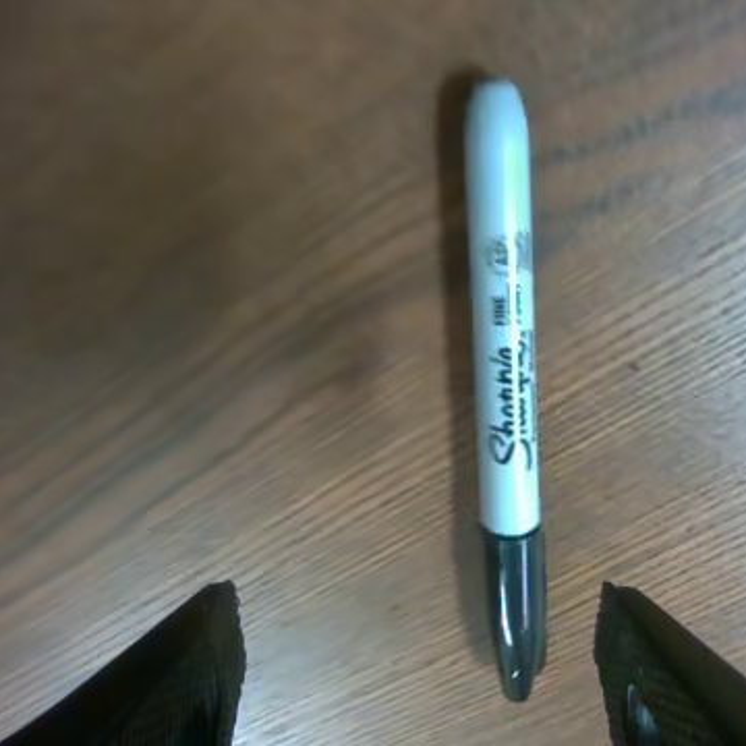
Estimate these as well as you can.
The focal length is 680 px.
the marker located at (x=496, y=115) L/R of the gripper:
Right
gripper approach distance the marker:
5 centimetres
